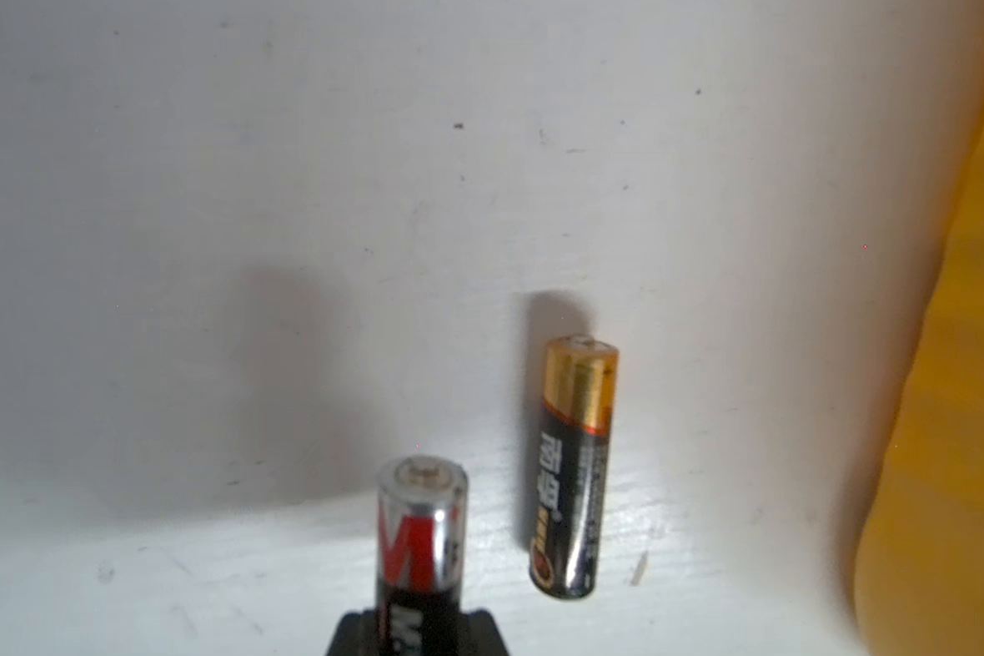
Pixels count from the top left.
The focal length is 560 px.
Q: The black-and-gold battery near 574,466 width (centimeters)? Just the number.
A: 1.3
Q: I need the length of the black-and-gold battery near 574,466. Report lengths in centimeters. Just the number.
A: 4.9
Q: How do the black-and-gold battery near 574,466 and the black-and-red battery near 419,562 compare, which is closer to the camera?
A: black-and-red battery
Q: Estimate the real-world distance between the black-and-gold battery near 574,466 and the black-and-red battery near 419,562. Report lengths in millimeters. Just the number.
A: 41
